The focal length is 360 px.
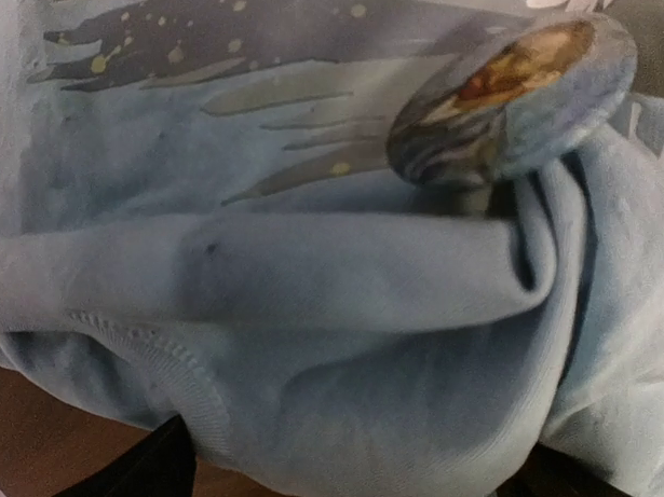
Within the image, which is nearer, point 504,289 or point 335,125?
point 504,289

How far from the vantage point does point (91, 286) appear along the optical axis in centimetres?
9.0

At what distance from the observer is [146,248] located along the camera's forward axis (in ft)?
0.29

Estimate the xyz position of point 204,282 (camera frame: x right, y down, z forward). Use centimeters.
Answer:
(-3.0, 0.8, 8.3)

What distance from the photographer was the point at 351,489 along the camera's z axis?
0.249ft

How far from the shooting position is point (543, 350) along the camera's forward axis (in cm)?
6.1

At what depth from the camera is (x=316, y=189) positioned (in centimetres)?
9.1

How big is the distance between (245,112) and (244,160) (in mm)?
13

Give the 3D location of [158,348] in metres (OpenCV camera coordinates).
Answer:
(-0.049, 0.028, 0.091)

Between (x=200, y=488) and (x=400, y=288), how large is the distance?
125 millimetres

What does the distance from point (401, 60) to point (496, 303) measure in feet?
0.20

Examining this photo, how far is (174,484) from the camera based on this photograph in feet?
0.26

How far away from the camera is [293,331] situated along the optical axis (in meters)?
0.08

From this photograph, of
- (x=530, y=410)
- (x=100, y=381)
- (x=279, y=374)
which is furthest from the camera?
(x=100, y=381)

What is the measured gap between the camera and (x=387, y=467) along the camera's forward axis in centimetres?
7.2

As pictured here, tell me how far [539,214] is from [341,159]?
0.05 m

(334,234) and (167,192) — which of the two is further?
(167,192)

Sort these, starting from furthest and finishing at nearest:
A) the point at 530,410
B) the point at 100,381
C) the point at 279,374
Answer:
the point at 100,381 → the point at 279,374 → the point at 530,410

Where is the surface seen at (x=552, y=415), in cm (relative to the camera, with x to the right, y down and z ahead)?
(5.2, 3.9, 6.8)

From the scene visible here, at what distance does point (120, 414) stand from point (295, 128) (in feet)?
0.39

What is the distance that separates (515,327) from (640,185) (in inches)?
1.79

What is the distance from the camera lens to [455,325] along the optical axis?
0.07 meters

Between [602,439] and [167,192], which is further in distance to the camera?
[167,192]
